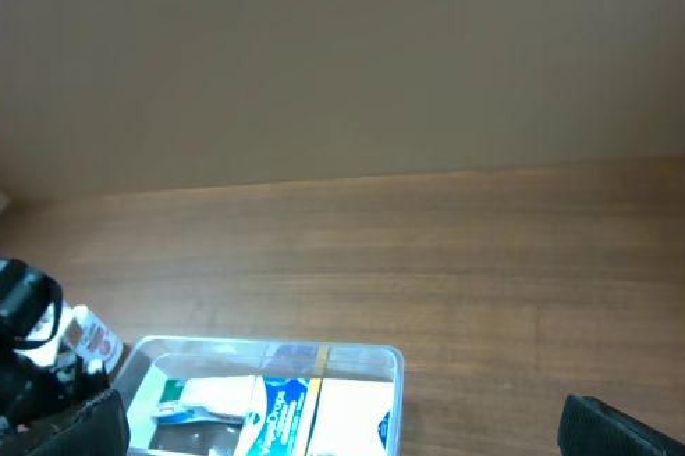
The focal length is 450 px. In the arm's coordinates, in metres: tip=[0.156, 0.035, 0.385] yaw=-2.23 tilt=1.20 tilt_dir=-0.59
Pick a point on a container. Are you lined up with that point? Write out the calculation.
Container: pixel (197, 449)
Going straight down, the gripper lands: below the image
Gap right in the image ≈ -0.238 m
Gap up in the image ≈ 0.133 m
Image right, in the arm's axes = (cos(yaw), sin(yaw)) = (cos(-2.23), sin(-2.23)) = (-0.612, -0.790)
Image up, in the arm's axes = (-sin(yaw), cos(yaw)) = (0.790, -0.612)
Move = gap right × image right + gap up × image up = -0.238 × (-0.612, -0.790) + 0.133 × (0.790, -0.612) = (0.251, 0.107) m
Target = tip + move = (0.156, 0.035) + (0.251, 0.107) = (0.407, 0.142) m
Length of the move = √(0.251² + 0.107²) = 0.273 m
Lined up (within 0.02 m)? 0.273 ≥ 0.02, so no
